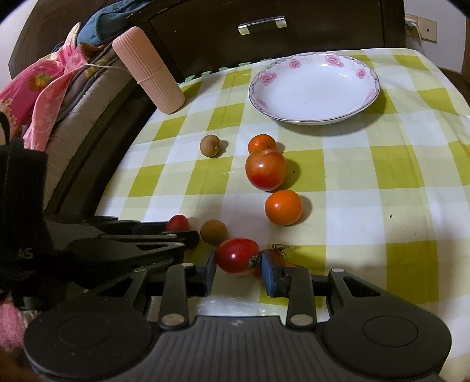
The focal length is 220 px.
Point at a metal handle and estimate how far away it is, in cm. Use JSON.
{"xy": [263, 24], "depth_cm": 29.1}
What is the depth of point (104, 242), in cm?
13.4
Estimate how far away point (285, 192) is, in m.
0.195
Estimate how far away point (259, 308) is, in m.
0.176
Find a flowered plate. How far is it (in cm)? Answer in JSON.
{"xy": [314, 88], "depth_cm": 27.5}
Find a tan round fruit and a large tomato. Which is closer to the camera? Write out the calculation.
Tan round fruit: at (209, 146), depth: about 27.3 cm
Large tomato: at (237, 255), depth: about 13.4 cm
Compare the depths: 13.4 < 27.3
Closer: large tomato
